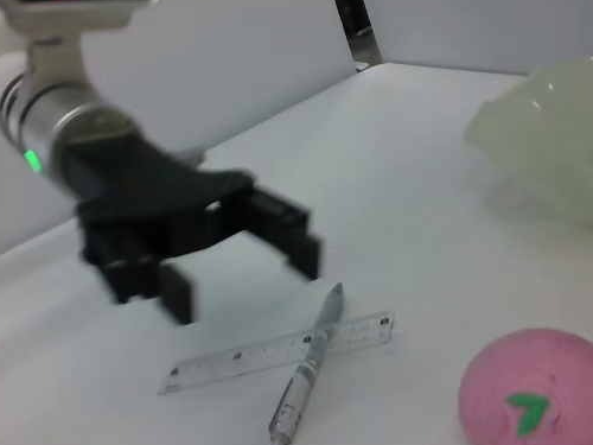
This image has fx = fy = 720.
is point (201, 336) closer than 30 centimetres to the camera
No.

